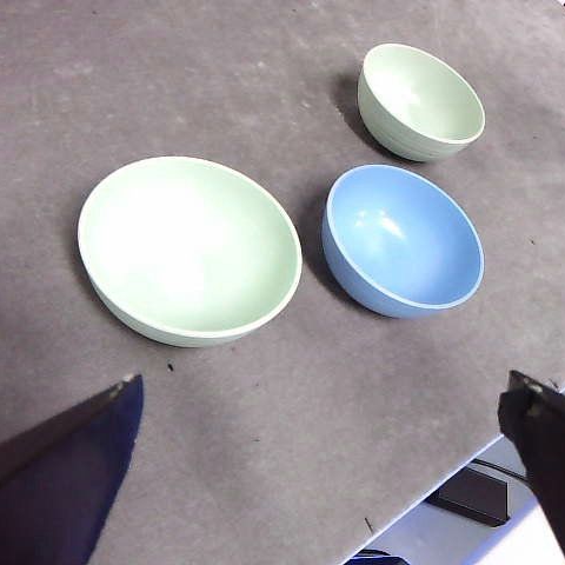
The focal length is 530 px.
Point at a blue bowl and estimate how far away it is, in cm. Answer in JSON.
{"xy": [401, 246], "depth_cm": 46.5}
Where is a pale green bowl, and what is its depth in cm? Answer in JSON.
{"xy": [190, 247], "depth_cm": 38.3}
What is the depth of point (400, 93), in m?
0.575
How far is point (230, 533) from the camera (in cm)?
30.5
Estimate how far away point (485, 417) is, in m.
0.418
